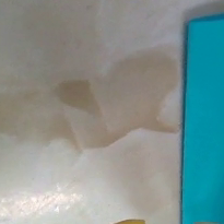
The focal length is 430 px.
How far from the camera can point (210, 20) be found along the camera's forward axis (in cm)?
12.9

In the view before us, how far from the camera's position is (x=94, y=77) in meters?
0.115

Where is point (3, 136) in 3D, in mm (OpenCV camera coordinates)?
(-25, 6, 107)

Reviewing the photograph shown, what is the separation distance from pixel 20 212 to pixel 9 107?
2.9 cm

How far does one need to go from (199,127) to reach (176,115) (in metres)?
0.012

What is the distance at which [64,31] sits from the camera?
0.348ft

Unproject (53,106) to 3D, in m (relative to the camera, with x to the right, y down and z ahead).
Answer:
(-0.014, -0.001, 0.111)

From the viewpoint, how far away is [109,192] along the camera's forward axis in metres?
0.131

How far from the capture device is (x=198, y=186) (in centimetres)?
15.2

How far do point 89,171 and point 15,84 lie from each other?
0.035 meters

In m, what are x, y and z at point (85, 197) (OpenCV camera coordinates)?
(-0.007, 0.024, 0.126)

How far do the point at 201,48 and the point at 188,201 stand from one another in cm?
5.5

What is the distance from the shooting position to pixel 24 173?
11.3 centimetres

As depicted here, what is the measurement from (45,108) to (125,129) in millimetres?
27

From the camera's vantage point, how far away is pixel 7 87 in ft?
0.338

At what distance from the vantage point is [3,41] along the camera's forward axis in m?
0.099

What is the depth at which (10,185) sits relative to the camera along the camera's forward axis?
11.2cm

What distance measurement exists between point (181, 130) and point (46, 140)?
4.7 centimetres
